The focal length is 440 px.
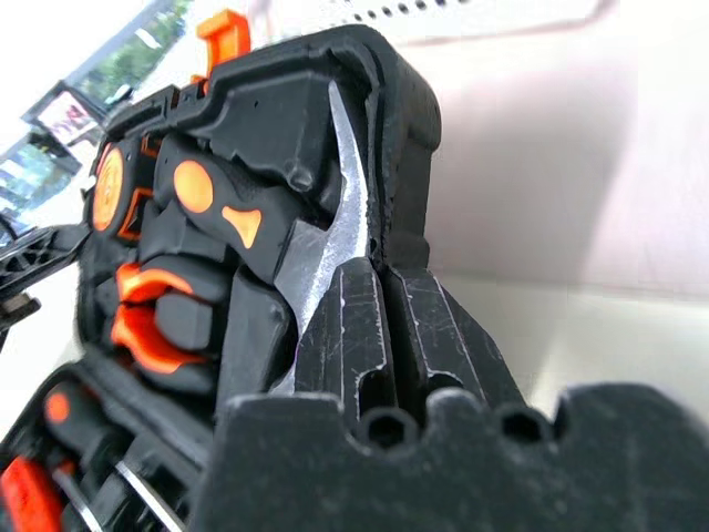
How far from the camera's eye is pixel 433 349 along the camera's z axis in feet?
0.215

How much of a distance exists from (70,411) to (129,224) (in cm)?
8.6

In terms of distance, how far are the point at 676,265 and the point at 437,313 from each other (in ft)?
0.347

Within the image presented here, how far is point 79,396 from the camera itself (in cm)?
18.6

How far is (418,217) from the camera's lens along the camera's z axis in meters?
0.121

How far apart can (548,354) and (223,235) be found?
11.3 centimetres

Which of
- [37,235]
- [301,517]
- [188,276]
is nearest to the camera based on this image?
[301,517]

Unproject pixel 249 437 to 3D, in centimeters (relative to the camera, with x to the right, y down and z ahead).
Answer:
(-1.1, 2.0, 4.9)

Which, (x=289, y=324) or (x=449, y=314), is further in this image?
(x=289, y=324)

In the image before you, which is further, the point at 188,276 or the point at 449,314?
the point at 188,276

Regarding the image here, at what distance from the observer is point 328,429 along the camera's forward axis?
50mm

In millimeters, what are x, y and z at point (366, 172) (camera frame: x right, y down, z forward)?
(4, -23, 111)

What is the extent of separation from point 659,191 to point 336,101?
0.376 ft

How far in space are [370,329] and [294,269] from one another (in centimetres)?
5.8

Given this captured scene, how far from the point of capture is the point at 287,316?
0.122 metres

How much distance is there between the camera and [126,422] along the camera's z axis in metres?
0.162

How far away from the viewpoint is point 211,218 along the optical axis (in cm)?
15.2

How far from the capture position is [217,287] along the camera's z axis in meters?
0.149

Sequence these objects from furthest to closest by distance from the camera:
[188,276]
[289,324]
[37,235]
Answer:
[37,235] → [188,276] → [289,324]

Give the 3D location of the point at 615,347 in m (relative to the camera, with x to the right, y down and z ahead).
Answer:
(0.080, 0.025, 0.130)

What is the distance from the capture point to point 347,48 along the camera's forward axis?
0.378 ft

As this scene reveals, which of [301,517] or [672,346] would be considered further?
[672,346]

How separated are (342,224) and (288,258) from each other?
0.073ft
